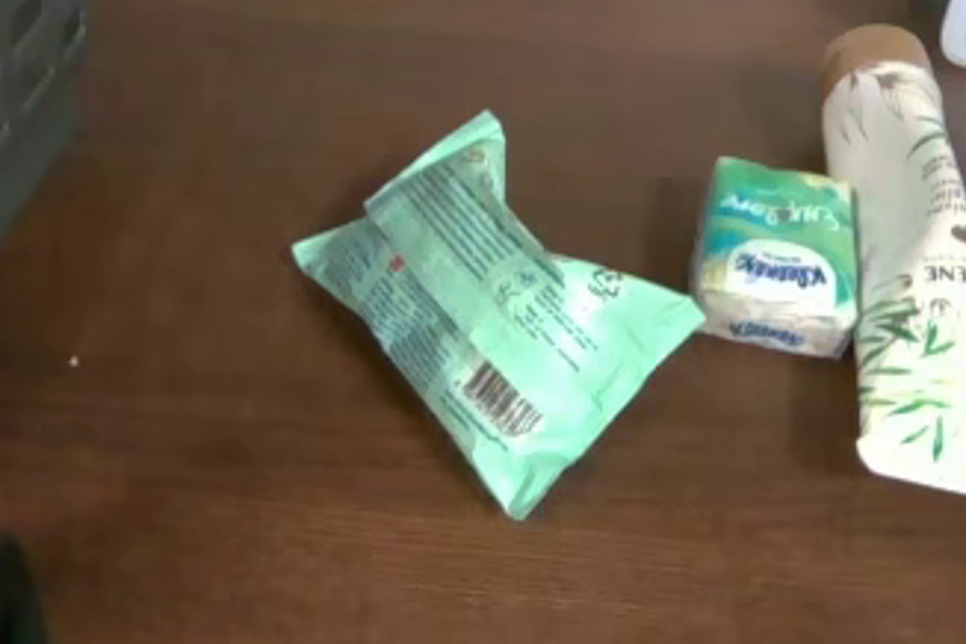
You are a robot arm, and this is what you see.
<question>Would a gripper moving from the mint-green packet @ (491, 308) to the green-and-white tissue pack need to go leftward in the frame?</question>
<answer>no</answer>
<question>After a horizontal flip of the picture, which one should I tell a viewer is the leftmost, the green-and-white tissue pack or the mint-green packet @ (491, 308)?</question>
<answer>the green-and-white tissue pack</answer>
